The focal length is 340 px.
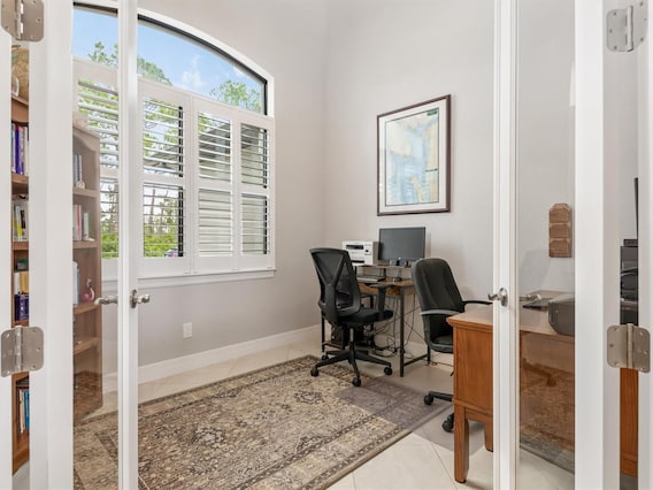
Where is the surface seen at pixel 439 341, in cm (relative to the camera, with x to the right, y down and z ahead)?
(76, 64, 229)

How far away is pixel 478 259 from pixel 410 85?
6.03 feet

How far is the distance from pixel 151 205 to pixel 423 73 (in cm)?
278

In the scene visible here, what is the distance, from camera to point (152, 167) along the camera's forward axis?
2842 mm

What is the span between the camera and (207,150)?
3.20 m

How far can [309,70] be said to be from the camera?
4.03 meters

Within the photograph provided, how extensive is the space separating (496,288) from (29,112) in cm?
142

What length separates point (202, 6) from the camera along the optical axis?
305 centimetres

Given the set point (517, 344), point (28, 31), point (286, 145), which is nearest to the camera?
point (28, 31)

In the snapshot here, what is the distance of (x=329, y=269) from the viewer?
2912mm

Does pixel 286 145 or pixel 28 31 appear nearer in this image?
pixel 28 31

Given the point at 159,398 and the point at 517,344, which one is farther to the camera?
the point at 159,398

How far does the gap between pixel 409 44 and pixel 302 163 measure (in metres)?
1.64

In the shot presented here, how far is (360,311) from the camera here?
2.96 metres

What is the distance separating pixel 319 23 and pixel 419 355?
3.93m

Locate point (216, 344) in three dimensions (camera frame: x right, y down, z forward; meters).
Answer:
(-1.03, 0.93, 3.23)

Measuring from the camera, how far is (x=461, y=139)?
308cm

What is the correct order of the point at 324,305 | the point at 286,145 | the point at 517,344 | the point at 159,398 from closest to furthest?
the point at 517,344 → the point at 159,398 → the point at 324,305 → the point at 286,145

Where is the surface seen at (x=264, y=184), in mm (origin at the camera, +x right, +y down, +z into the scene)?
(-652, -642, 3657)

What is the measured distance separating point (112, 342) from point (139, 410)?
1.53m

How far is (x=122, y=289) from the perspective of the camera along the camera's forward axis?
118 centimetres

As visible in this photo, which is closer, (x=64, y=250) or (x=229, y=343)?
(x=64, y=250)

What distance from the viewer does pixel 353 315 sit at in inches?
114
